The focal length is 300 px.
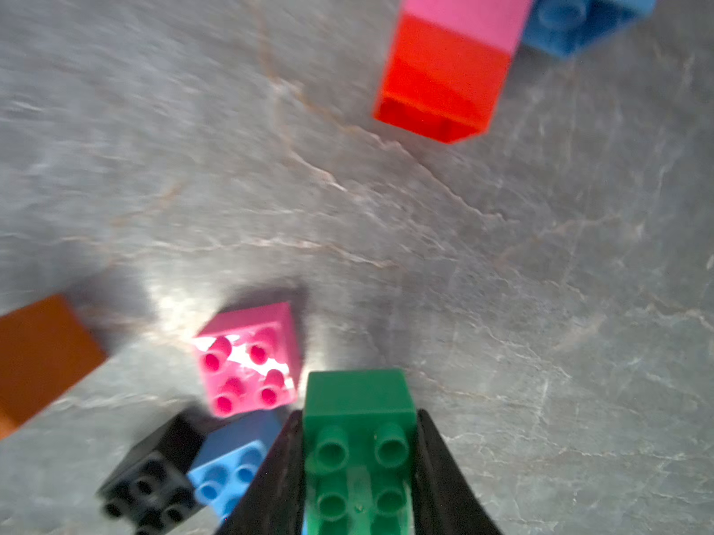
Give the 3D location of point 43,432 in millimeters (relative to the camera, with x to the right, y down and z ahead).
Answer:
(-138, 68, 133)

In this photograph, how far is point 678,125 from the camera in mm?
116

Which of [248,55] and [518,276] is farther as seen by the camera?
[518,276]

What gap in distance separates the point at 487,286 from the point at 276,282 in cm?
8.8

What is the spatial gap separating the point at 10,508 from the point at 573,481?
27.2cm

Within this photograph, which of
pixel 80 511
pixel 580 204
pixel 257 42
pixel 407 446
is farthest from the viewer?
pixel 80 511

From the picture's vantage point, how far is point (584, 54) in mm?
107

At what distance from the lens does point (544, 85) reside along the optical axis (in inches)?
4.29

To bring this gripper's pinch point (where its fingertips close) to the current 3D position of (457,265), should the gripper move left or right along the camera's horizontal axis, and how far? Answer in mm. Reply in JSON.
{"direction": "right", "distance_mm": 42}

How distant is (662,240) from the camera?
0.417ft

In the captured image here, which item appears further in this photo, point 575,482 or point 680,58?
point 575,482

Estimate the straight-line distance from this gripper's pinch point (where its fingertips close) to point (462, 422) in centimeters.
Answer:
7.2

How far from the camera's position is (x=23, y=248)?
113 mm

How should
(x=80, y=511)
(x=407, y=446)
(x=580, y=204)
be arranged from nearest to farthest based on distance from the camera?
(x=407, y=446)
(x=580, y=204)
(x=80, y=511)

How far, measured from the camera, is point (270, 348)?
10.4cm

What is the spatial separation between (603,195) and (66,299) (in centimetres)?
21.8

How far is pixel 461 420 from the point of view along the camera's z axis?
14.3 cm

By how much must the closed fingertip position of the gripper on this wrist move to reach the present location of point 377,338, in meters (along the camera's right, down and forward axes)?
(0.009, -0.020, 0.034)

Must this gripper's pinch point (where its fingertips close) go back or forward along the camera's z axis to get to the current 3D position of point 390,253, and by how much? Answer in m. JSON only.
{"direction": "forward", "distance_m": 0.025}

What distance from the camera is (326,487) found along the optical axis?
0.08 metres

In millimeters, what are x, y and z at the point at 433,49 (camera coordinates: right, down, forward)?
(20, -53, 77)

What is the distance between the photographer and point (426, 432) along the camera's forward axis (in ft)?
0.25

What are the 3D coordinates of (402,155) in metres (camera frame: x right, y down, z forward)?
(0.017, -0.040, 0.112)

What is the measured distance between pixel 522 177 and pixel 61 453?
0.23 meters

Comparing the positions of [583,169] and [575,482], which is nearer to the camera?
[583,169]

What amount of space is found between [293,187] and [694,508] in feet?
0.85

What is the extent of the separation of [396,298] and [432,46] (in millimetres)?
82
